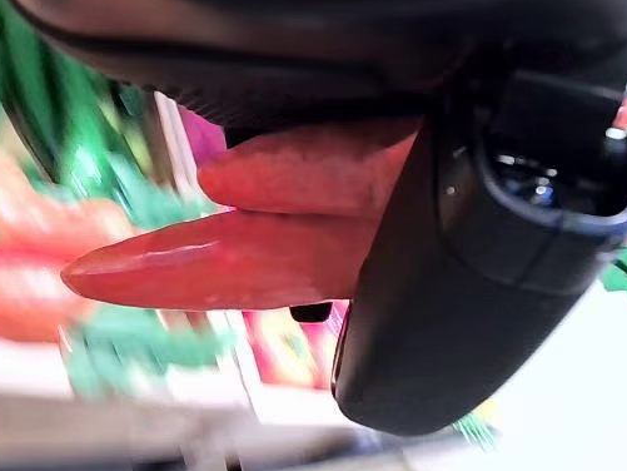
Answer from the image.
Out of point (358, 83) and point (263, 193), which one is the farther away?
Point (263, 193).
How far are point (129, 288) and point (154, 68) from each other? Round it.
0.07 m.
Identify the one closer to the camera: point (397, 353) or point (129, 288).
Point (397, 353).
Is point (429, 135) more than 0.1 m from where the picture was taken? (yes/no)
No.
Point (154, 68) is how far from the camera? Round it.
0.06 m.
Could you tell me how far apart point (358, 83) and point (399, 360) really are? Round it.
0.06 m.
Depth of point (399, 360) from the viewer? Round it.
0.08 m.
